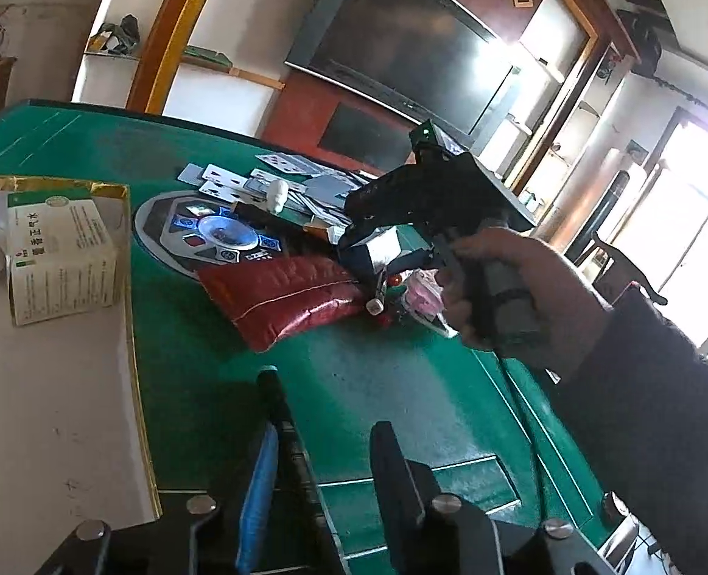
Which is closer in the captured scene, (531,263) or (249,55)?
(531,263)

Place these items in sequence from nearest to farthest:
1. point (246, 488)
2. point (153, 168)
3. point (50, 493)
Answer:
1. point (246, 488)
2. point (50, 493)
3. point (153, 168)

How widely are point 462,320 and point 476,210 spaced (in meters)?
0.080

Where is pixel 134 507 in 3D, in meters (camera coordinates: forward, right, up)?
(0.123, -0.097, -0.095)

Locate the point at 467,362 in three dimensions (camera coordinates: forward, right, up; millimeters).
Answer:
(379, 121, -77)

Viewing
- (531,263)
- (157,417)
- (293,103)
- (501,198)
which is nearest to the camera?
(157,417)

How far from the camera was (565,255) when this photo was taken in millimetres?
2574

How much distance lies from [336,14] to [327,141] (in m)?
0.667

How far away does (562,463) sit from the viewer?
1.041ft

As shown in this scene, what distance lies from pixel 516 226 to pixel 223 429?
0.239m

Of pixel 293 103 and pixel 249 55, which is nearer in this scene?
pixel 249 55

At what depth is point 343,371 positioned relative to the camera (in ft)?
0.905

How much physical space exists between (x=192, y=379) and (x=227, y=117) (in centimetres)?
162.1

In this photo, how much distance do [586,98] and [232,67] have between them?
2.317 m

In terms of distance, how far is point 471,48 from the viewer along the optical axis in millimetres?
1571

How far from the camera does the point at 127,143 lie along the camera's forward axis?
0.440m

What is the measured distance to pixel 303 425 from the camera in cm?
21.6

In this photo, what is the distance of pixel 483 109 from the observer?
6.033ft

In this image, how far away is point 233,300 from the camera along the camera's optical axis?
0.251 metres

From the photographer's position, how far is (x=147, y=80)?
117.6cm

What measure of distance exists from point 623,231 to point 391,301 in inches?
126.30

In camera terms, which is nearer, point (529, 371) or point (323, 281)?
point (323, 281)

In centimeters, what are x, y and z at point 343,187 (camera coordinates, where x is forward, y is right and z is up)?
(66.9, -1.8, 18.5)
